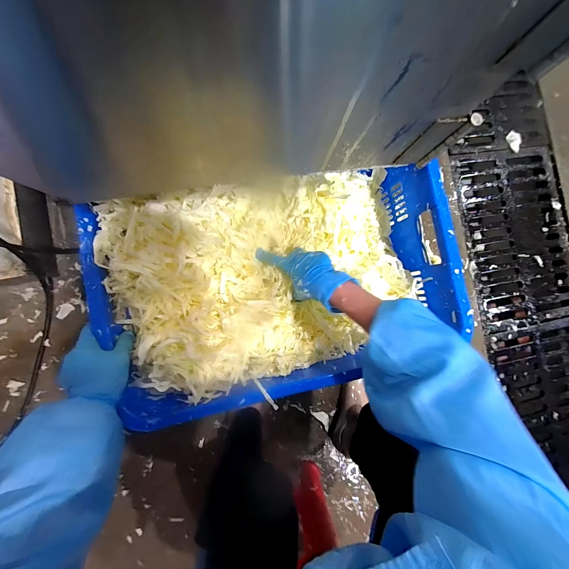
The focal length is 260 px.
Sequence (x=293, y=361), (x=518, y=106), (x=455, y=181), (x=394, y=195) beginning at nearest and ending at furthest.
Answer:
1. (x=293, y=361)
2. (x=394, y=195)
3. (x=455, y=181)
4. (x=518, y=106)

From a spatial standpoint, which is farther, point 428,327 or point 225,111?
point 225,111

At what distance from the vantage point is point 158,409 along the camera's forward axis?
406mm

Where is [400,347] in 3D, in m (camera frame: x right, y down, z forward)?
(0.135, 0.073, 0.302)

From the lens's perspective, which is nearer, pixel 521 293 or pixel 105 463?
pixel 105 463

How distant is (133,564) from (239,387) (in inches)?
28.52

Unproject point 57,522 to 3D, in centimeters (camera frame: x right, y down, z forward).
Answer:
(-22.3, 23.3, 25.5)

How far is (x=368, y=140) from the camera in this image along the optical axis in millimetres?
259

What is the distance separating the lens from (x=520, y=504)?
18.9 centimetres

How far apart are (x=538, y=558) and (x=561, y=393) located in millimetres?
1061

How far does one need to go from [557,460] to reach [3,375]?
1.661 m

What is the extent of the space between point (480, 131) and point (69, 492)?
1329 mm

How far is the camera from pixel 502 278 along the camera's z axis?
2.924 feet

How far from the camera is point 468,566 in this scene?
162mm

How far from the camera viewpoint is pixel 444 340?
0.941ft

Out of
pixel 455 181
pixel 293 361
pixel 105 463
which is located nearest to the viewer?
pixel 105 463

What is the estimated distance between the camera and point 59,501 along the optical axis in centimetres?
26.0

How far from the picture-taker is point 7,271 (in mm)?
567

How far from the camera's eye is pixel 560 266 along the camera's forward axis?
2.904ft

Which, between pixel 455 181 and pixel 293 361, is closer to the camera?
pixel 293 361

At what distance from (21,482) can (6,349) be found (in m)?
0.628

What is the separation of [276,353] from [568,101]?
1.394m

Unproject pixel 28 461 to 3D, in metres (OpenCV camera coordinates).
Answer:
(-0.259, 0.179, 0.264)
